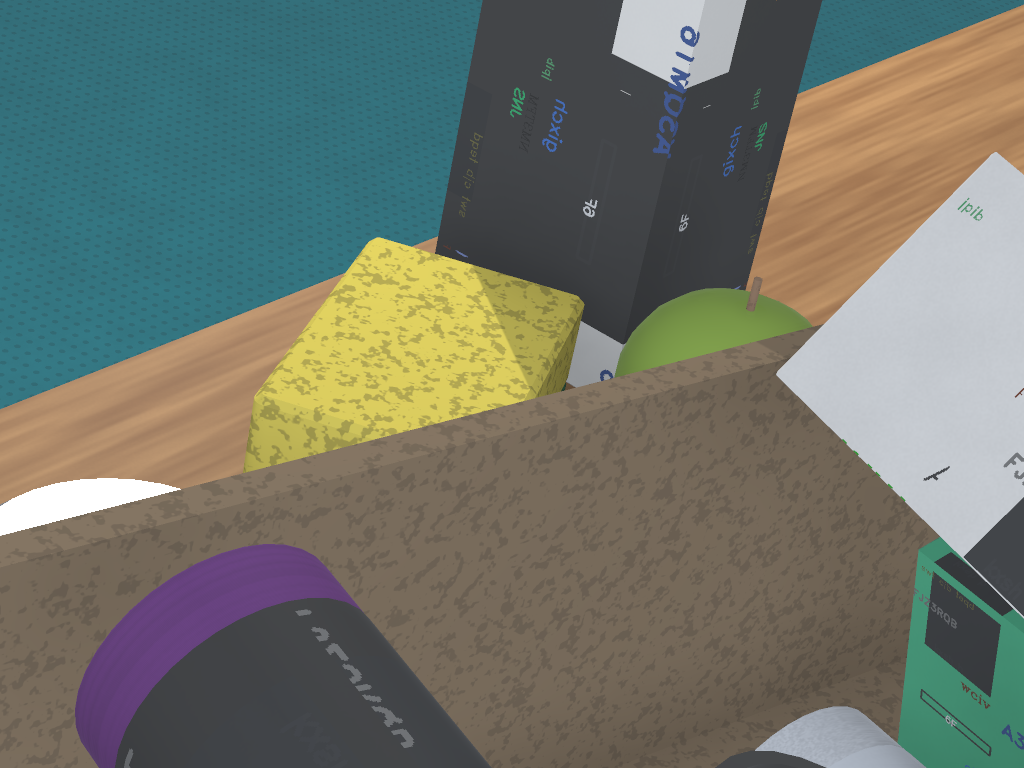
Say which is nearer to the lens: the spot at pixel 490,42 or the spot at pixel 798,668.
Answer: The spot at pixel 798,668
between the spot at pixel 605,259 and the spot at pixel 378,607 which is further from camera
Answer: The spot at pixel 605,259
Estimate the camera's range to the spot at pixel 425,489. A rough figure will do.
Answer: 523 millimeters
